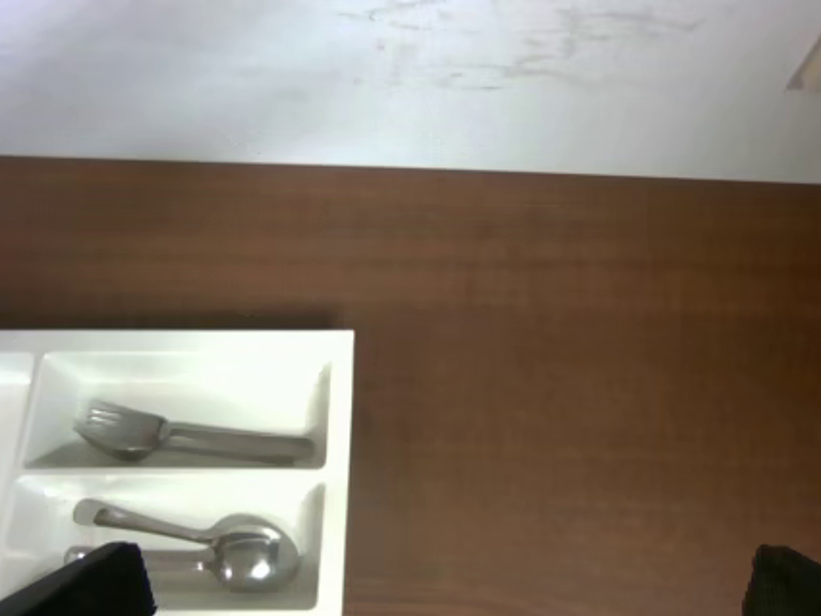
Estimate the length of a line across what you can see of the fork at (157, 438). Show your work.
Real span ≈ 18.8 cm
Edge pixels: (76, 423), (293, 463)
Span in the image = √((293 - 76)² + (463 - 423)²) = 221 px
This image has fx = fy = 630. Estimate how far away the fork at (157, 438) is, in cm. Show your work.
Depth = focal length × real span / span in the image = 630 × 18.8 / 221 = 53.6 cm
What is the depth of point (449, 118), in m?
0.58
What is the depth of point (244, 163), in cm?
64.7
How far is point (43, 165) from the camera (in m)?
0.64
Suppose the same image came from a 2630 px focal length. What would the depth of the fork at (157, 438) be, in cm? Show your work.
Depth = focal length × real span / span in the image = 2630 × 18.8 / 221 = 223.7 cm
